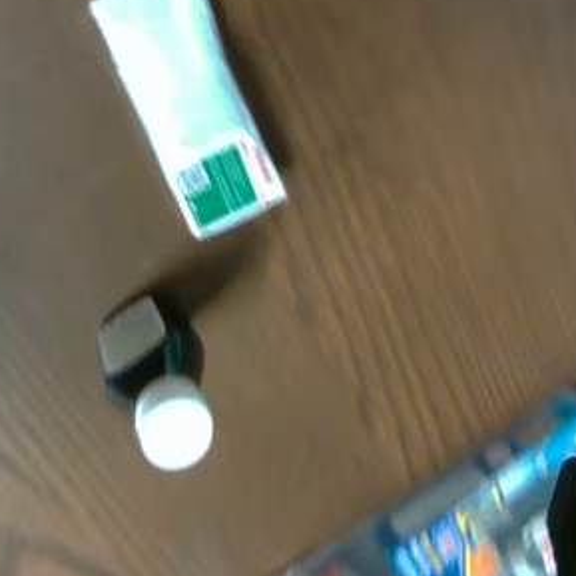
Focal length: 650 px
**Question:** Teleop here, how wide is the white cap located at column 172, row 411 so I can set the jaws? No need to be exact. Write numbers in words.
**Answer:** three centimetres

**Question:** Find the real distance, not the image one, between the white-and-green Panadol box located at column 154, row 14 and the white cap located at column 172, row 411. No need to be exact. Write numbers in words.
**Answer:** eighteen centimetres

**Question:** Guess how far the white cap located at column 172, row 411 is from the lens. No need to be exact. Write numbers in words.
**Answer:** twenty-six centimetres

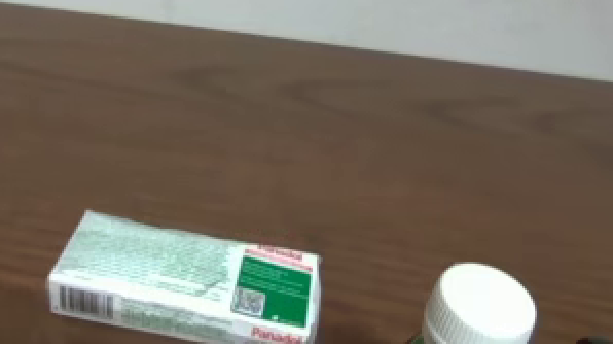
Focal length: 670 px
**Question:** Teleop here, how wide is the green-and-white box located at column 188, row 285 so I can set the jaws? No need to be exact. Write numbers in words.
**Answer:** five centimetres

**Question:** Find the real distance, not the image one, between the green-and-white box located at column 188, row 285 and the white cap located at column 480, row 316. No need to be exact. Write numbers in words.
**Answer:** fourteen centimetres

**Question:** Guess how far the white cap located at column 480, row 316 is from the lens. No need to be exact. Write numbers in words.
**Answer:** nineteen centimetres

